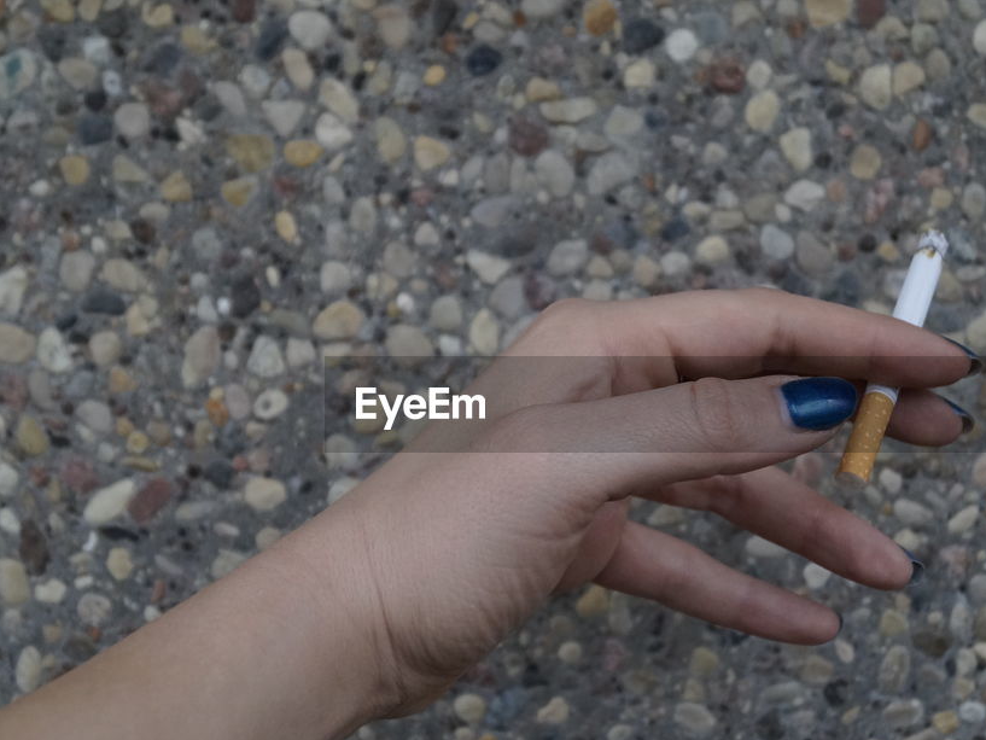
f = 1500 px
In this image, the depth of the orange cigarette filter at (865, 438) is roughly 15.1 inches.
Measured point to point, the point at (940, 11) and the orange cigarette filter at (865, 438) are 5.7 inches apart.
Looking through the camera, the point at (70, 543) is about 17.6 inches away.
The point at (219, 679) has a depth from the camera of 13.7 inches.
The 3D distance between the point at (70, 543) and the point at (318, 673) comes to 5.0 inches.
